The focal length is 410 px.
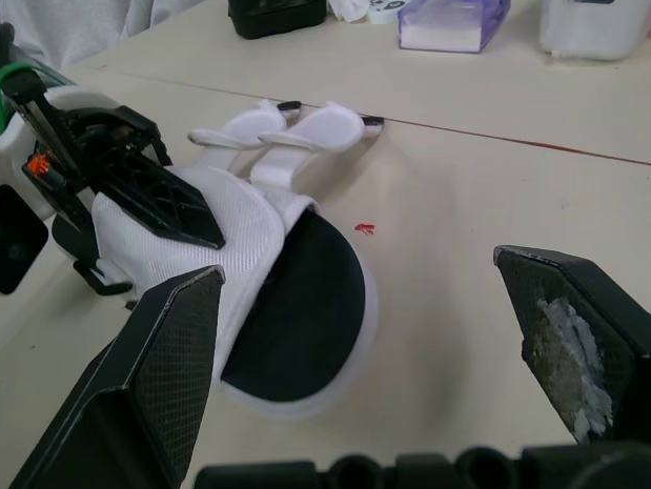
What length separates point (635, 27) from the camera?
34.6 cm

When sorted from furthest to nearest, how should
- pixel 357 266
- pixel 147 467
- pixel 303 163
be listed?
pixel 303 163 → pixel 357 266 → pixel 147 467

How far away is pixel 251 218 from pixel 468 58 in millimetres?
353

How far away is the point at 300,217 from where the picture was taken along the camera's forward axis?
0.202m

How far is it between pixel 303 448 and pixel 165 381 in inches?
4.92

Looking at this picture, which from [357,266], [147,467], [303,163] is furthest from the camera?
[303,163]

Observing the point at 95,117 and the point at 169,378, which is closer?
the point at 169,378

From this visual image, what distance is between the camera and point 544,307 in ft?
0.257

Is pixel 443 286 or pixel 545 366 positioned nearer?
pixel 545 366

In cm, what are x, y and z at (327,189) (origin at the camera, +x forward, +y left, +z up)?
(30.1, -0.2, 4.0)

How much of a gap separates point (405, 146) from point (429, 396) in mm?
205

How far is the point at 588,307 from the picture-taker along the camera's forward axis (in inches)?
2.58

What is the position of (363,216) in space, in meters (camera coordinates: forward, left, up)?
(0.276, -0.025, 0.019)

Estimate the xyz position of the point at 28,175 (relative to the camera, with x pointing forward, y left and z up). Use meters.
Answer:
(0.187, 0.135, 0.032)

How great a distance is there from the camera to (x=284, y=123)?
0.294m

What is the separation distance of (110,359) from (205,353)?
0.026m

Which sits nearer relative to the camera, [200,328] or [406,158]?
[200,328]

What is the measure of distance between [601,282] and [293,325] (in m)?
0.126

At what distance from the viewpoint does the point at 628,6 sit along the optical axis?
340 millimetres

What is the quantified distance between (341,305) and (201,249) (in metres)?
0.065

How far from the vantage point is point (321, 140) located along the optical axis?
0.264m

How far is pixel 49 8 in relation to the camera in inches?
29.23

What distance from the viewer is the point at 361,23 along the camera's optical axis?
54.7 centimetres
